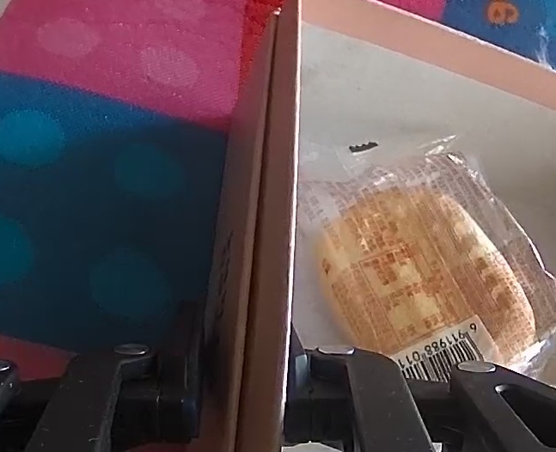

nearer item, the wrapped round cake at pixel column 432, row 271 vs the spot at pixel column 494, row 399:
spot at pixel column 494, row 399
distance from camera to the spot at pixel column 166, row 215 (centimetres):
20.1
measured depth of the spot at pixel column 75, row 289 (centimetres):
17.7
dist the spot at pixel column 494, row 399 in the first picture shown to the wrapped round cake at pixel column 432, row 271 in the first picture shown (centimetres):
9.6
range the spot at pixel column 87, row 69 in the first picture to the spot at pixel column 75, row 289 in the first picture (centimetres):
9.0
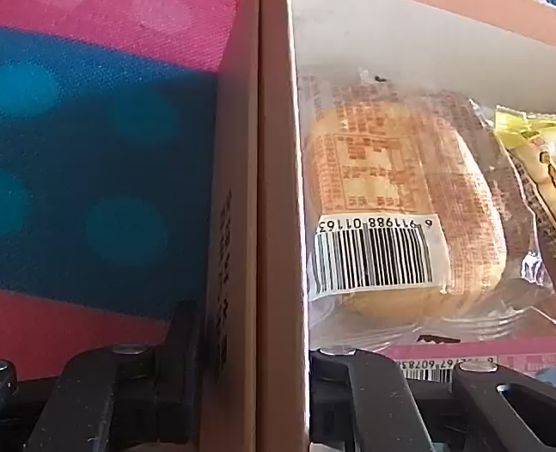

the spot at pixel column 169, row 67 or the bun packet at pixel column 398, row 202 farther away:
spot at pixel column 169, row 67
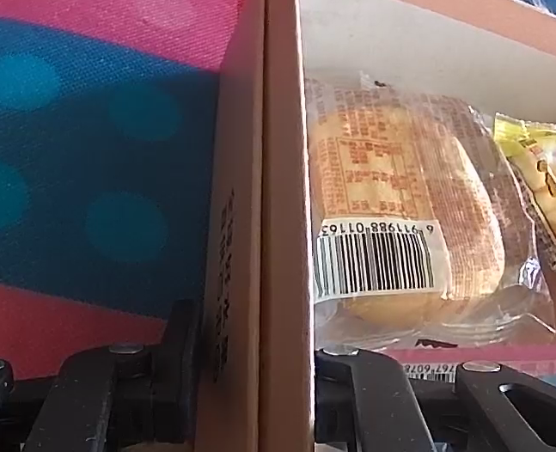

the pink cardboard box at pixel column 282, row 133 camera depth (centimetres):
12.9
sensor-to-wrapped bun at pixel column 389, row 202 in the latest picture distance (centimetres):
17.2
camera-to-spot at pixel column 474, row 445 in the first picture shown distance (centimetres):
8.4
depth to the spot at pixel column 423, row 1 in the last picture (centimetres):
19.2
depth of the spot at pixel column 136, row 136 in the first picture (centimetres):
21.5
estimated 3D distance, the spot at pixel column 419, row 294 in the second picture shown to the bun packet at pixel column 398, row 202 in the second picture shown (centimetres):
2.8
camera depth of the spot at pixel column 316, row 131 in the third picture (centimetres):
18.6
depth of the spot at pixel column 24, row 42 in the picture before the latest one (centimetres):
20.4
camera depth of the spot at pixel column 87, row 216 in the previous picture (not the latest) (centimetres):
17.8
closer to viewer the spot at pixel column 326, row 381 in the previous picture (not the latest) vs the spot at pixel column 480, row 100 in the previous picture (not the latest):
spot at pixel column 326, row 381 in the previous picture (not the latest)
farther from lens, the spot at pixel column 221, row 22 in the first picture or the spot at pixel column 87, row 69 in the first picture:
spot at pixel column 221, row 22 in the first picture
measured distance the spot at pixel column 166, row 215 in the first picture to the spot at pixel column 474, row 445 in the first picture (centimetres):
13.7
